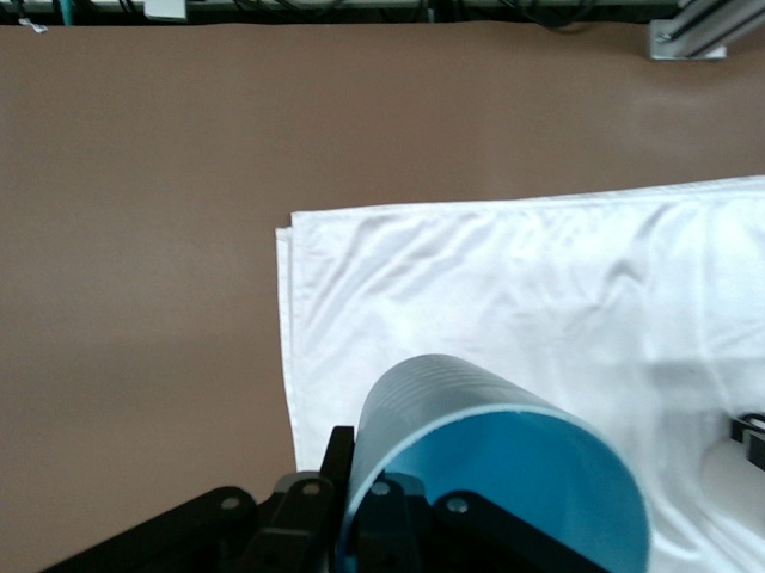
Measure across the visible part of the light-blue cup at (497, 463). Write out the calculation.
Actual span ≈ 7.8 cm
Opposite edges: (352, 462), (625, 464)
Apparent span = sqrt((625 - 352)^2 + (464 - 462)^2) = 273 px
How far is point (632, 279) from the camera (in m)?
0.499
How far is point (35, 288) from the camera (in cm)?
45.9
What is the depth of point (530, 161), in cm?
48.8
